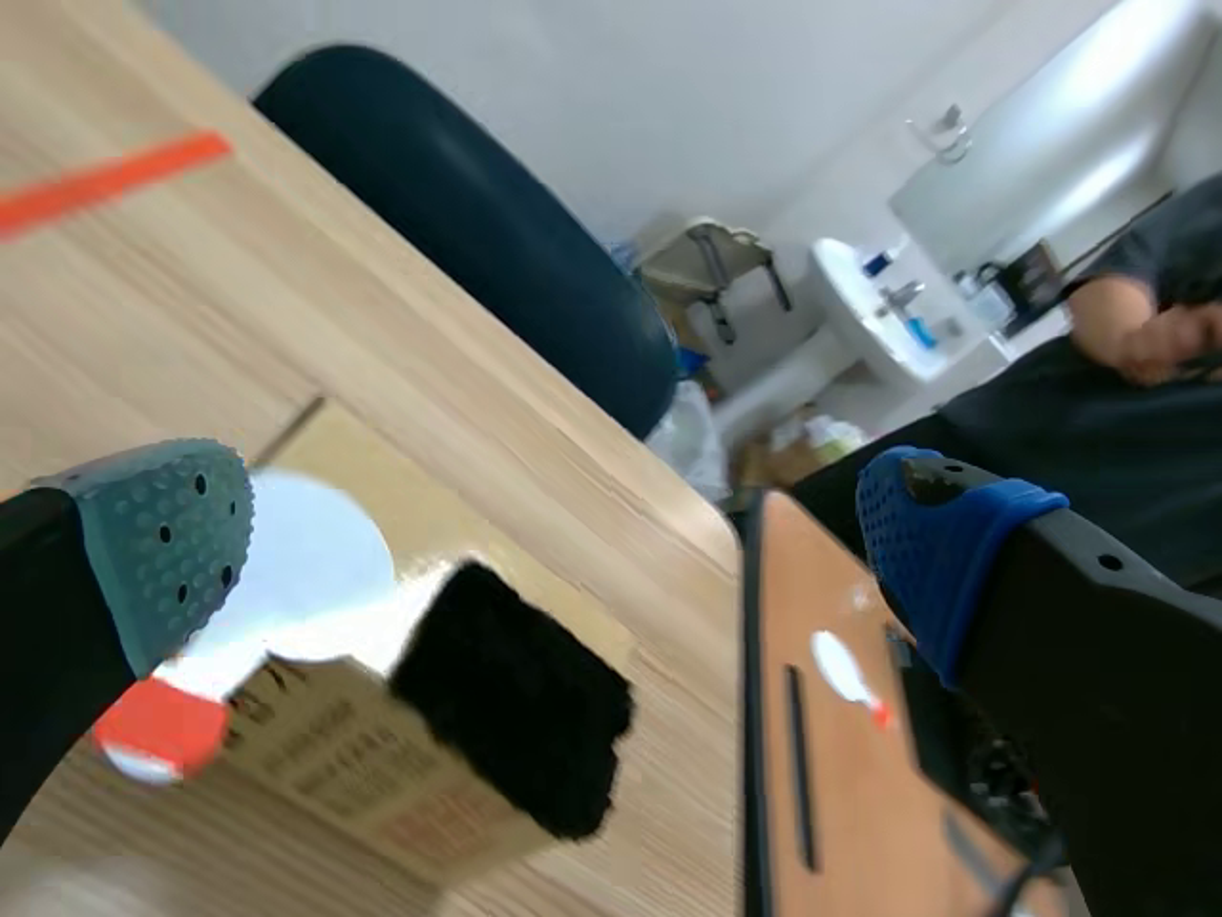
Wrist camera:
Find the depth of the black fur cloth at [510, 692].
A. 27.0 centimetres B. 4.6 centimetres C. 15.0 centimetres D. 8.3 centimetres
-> A
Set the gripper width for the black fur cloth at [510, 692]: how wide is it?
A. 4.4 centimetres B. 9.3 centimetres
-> B
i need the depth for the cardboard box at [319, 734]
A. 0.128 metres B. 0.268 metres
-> B
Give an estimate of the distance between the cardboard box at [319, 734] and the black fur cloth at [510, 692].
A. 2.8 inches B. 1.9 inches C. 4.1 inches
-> A
